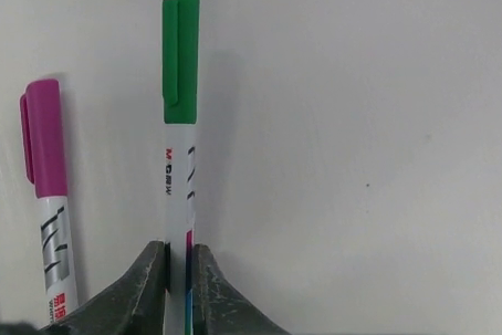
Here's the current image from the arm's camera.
[request] The purple cap @ <41, 117> length, in centimeters? Roughly is fine. Write numbers in words.
[reply] four centimetres
[request] Could you tell me how far apart the green cap @ <181, 11> and the purple cap @ <41, 117> really are, in centimeters? Roughly is fine. Write numbers in words.
[reply] six centimetres
